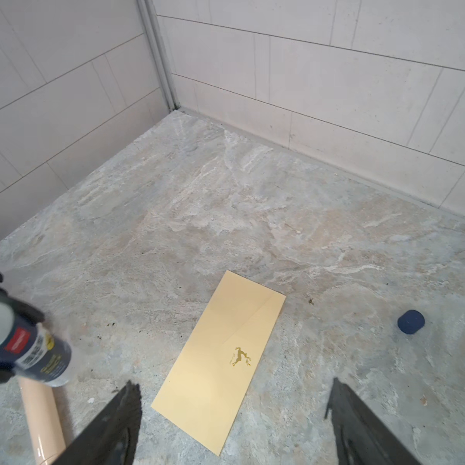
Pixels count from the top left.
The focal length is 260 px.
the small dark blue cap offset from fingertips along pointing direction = 21 cm
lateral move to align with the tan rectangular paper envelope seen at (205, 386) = left: 4 cm
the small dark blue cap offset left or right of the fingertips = right: 25 cm
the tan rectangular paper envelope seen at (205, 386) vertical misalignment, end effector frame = down: 23 cm
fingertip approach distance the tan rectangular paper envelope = 18 cm
